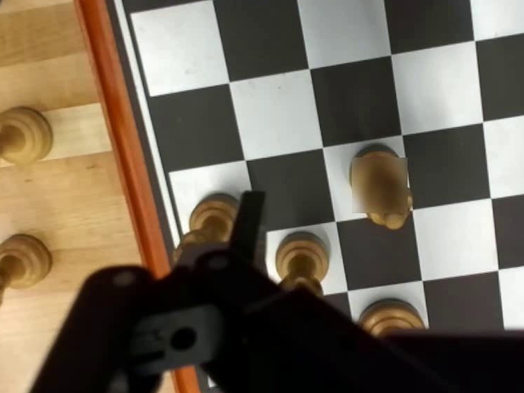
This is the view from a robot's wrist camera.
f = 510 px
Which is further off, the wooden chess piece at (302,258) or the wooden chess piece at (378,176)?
wooden chess piece at (302,258)
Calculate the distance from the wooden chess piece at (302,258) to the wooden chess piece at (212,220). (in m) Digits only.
0.049
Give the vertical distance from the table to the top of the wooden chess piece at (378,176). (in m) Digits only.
0.074
